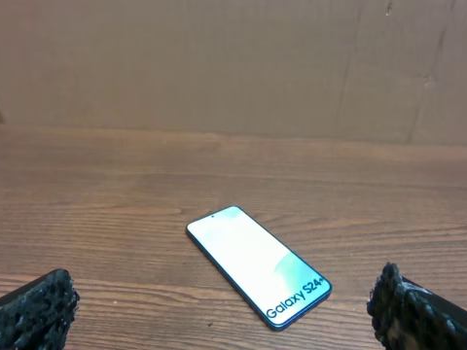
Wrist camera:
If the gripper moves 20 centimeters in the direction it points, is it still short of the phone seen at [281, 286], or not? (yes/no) no
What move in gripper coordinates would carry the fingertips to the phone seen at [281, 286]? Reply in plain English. The TCP reaches the phone seen at [281, 286] after a tool-frame translation of 1.9 inches right, 5.9 inches down and 5.9 inches forward.
